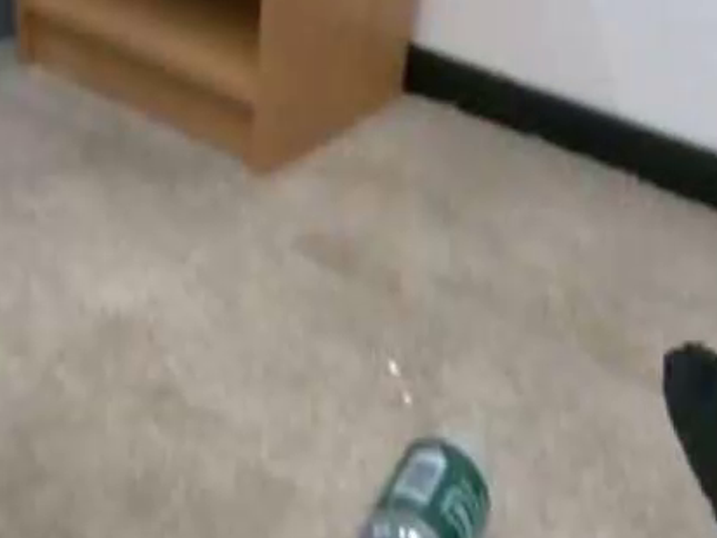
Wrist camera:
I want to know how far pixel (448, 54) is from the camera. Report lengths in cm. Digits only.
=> 112
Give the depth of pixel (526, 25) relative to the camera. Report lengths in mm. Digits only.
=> 1064
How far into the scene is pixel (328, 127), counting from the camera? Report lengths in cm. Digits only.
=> 100
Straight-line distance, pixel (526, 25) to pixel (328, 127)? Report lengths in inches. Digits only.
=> 10
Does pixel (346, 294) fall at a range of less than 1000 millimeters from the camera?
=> yep
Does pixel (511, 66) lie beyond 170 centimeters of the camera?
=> nope
